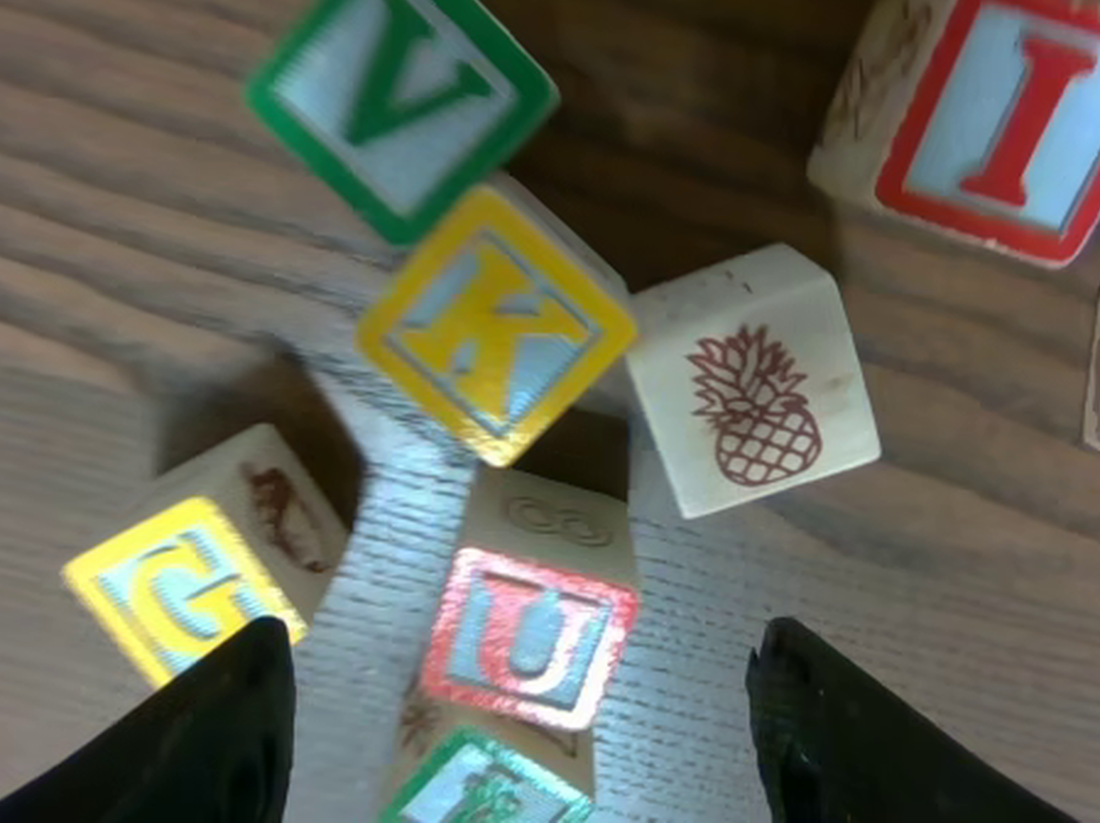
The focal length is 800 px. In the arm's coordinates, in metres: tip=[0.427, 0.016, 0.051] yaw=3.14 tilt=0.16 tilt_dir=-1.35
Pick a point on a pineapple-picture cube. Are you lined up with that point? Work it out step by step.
Pineapple-picture cube: at (745, 371)
Where the gripper would land: (516, 538)
Error right in the picture ≈ 0.032 m
Error up in the picture ≈ 0.030 m
Picture right, in the arm's axes = (cos(yaw), sin(yaw)) = (cos(3.14), sin(3.14)) = (-1.000, 0.002)
Picture up, in the arm's axes = (-sin(yaw), cos(yaw)) = (-0.002, -1.000)
Move = error right × picture right + error up × picture up = 0.032 × (-1.000, 0.002) + 0.030 × (-0.002, -1.000) = (-0.032, -0.030) m
Goal = tip + move = (0.427, 0.016) + (-0.032, -0.030) = (0.395, -0.014) m
Length of the move = √((-0.032)² + (-0.030)²) = 0.044 m
Lined up (within 0.02 m)? 0.044 ≥ 0.02, so no
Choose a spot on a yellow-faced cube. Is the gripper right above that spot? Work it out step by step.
Yellow-faced cube: at (496, 331)
Where the gripper would land: (516, 538)
Error right in the picture ≈ -0.003 m
Error up in the picture ≈ 0.035 m
Picture right, in the arm's axes = (cos(yaw), sin(yaw)) = (cos(3.14), sin(3.14)) = (-1.000, 0.002)
Picture up, in the arm's axes = (-sin(yaw), cos(yaw)) = (-0.002, -1.000)
Move = error right × picture right + error up × picture up = -0.003 × (-1.000, 0.002) + 0.035 × (-0.002, -1.000) = (0.003, -0.035) m
Goal = tip + move = (0.427, 0.016) + (0.003, -0.035) = (0.430, -0.019) m
Length of the move = √(0.003² + (-0.035)²) = 0.035 m
Lined up (within 0.02 m)? 0.035 ≥ 0.02, so no
